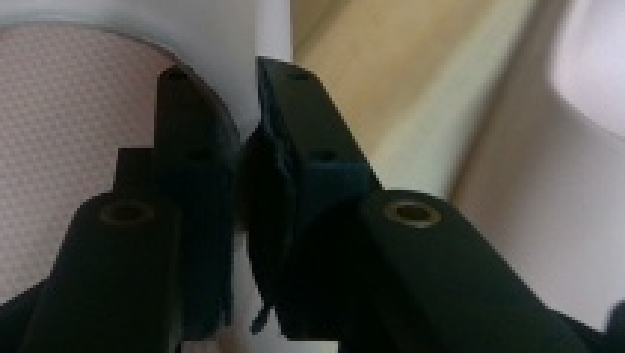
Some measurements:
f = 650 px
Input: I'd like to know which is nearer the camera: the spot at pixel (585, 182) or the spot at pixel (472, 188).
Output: The spot at pixel (585, 182)
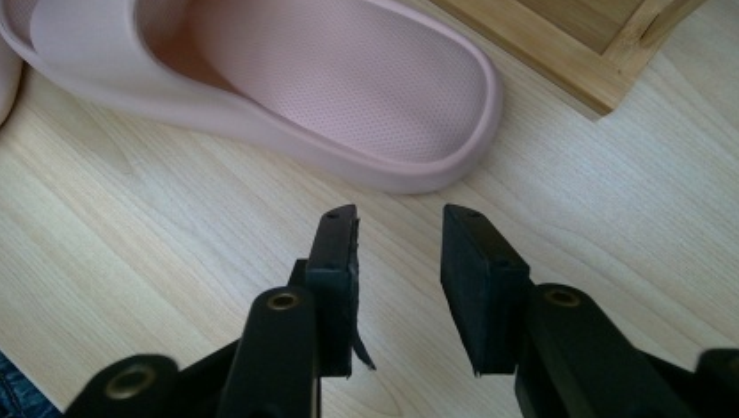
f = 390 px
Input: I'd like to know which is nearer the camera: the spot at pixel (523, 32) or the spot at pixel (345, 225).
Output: The spot at pixel (345, 225)
